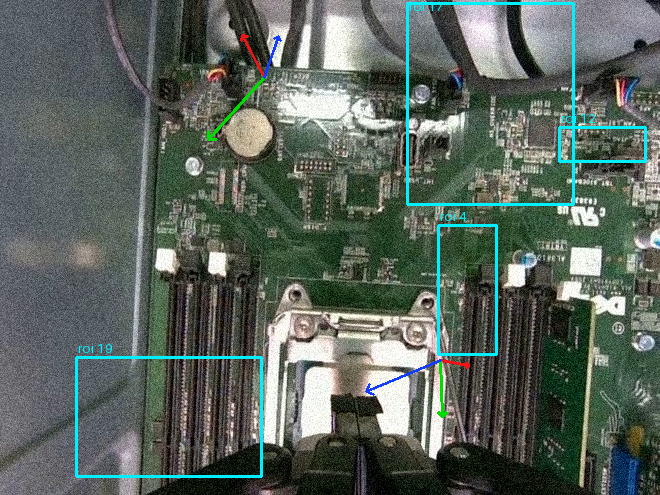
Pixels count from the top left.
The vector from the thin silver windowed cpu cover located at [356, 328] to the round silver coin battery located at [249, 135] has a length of 0.091 m.
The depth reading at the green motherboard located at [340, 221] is 0.173 m.
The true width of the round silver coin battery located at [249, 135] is 0.020 m.
